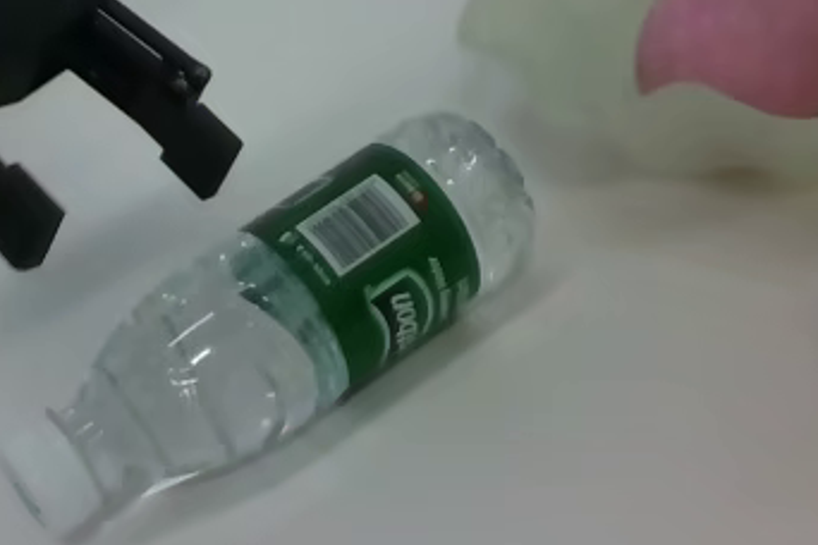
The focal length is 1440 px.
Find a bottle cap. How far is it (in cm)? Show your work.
Pixel: (51, 479)
Edge pixels: (22, 434), (85, 527)
Span in the image = sqrt((85 - 22)^2 + (527 - 434)^2) = 112 px
Physical span ≈ 3.3 cm
Distance from the camera = focal length * physical span / span in the image = 1440 * 3.3 / 112 = 42.4 cm
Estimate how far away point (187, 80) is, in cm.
43.1
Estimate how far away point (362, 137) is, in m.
0.580
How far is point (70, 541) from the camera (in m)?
0.441
